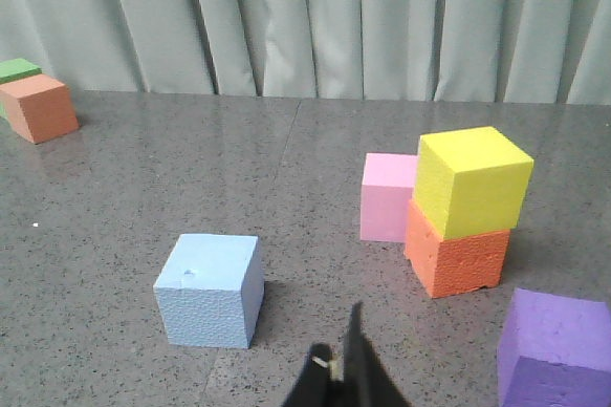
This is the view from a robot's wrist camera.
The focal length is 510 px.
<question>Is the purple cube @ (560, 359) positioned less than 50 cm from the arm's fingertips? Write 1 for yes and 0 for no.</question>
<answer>1</answer>
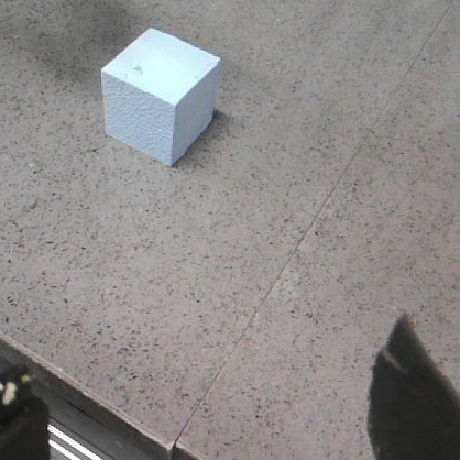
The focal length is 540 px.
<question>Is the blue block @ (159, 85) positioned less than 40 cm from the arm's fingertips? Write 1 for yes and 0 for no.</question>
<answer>1</answer>
